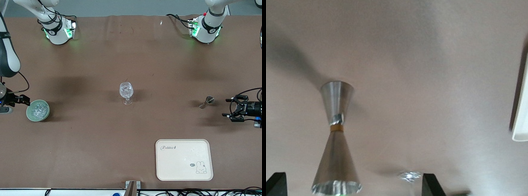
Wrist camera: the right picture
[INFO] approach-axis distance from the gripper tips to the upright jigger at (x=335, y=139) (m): 0.08
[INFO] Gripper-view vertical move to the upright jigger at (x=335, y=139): up
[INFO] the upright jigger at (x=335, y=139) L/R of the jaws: left
